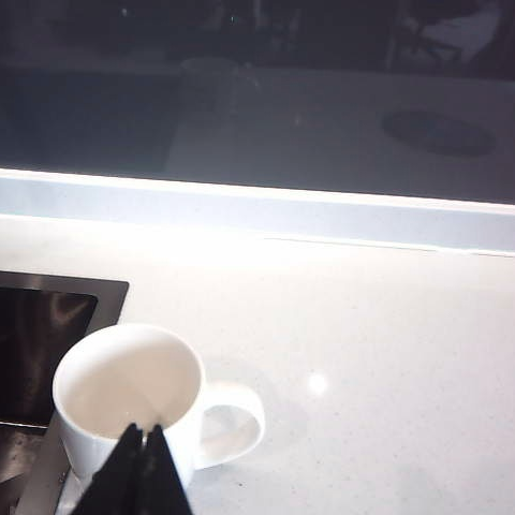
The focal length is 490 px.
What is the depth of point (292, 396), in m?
0.383
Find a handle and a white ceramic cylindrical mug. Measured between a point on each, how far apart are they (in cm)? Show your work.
Handle: at (219, 450), depth ≈ 33.0 cm
White ceramic cylindrical mug: at (130, 372), depth ≈ 31.9 cm
Gap across the image ≈ 8.0 cm
Depth gap = 33.0 − 31.9 = 1.1 cm
Distance = √(gap across the image² + depth gap²) = √(8.0² + 1.1²) = 8.1 cm
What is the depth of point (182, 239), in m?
0.556
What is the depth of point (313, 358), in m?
0.416
